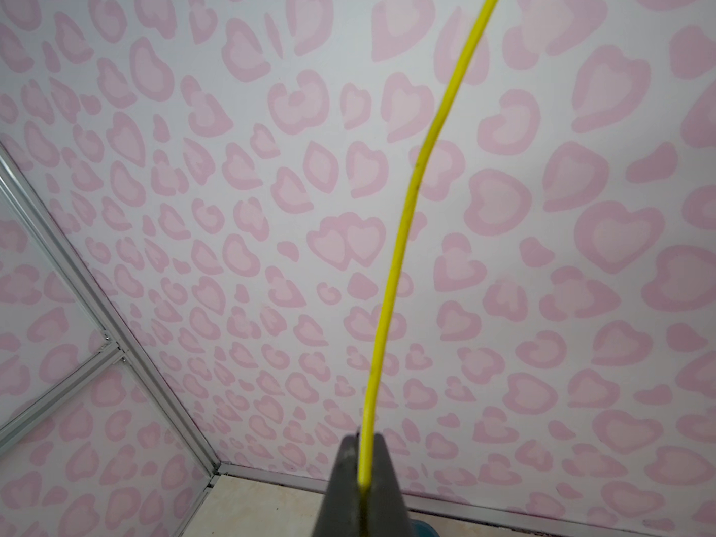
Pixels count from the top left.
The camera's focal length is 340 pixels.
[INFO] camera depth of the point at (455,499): 639 mm
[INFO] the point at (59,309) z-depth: 683 mm
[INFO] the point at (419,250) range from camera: 436 mm
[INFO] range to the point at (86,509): 691 mm
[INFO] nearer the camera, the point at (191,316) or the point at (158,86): The point at (158,86)
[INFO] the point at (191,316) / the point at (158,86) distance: 387 mm
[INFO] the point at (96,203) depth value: 609 mm
